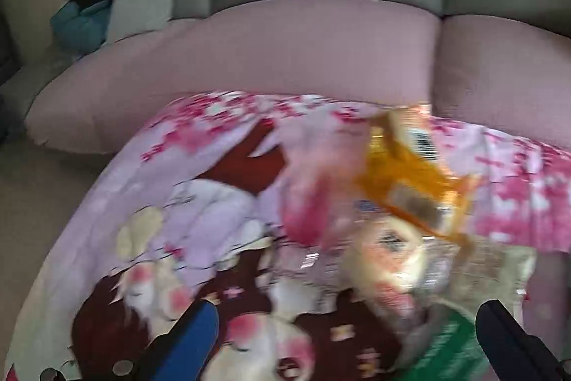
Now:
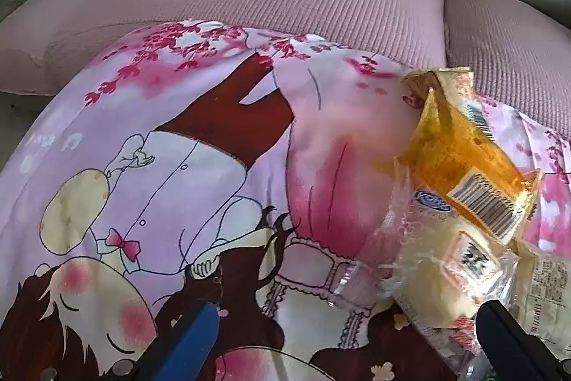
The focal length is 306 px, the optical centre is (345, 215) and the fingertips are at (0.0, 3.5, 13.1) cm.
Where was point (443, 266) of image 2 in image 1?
[365, 249]
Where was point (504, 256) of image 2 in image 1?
[430, 243]
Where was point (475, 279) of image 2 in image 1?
[396, 260]
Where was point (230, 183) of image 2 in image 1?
[244, 209]
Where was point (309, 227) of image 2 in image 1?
[296, 234]
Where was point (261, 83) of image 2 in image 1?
[266, 139]
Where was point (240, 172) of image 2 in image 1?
[251, 202]
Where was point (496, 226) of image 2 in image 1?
[429, 223]
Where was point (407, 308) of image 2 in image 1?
[353, 286]
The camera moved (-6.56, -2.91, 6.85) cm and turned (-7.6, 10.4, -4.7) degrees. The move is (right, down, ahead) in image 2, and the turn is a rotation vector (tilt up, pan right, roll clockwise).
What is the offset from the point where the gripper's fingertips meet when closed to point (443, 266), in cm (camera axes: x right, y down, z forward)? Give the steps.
Same point in image 1: (365, 249)
Lens distortion: small
Without the rotation = (365, 249) rotated by (7.6, -10.4, 4.7) degrees = (308, 208)
Shift in x = 308 − 443 = -135 px
Pixels from centre = 308 − 345 = -37 px
Depth = (focal length × move right − pixels from centre × move ahead) ÷ shift = (306 × (-6.56) − (-37) × 6.85) ÷ (-135) = (-2007.36 − (-253.45)) ÷ (-135) = -1753.91 ÷ (-135) = 13.0 cm
Right of the camera ≈ 4.4 cm
Down from the camera ≈ 2.3 cm
Offset = (right, down, depth) − fingertips = (4.4, 2.3, 13.0) − (0.0, 3.5, 13.1) = (4.4, -1.2, -0.1) cm
Would the fingertips close on that exact spot? maybe
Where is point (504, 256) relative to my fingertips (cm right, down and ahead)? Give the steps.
Same point in image 1: (430, 243)
Lens distortion: too large to triangulate
Depth by eye ≈ 15.0 cm
Right of the camera ≈ 8.7 cm
Down from the camera ≈ 2.2 cm
Offset = (right, down, depth) − fingertips = (8.7, 2.2, 15.0) − (0.0, 3.5, 13.1) = (8.7, -1.3, 1.9) cm
Would the fingertips close on that exact spot? no
